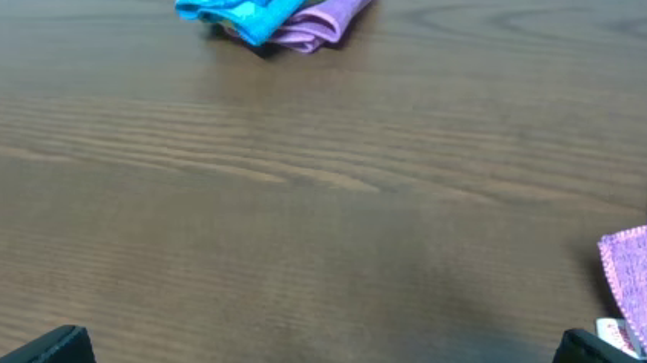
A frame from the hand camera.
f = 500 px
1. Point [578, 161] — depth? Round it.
~34 cm.
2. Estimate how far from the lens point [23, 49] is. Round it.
~49 cm.
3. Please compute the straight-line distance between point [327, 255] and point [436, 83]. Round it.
~20 cm.
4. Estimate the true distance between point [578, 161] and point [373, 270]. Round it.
~17 cm.
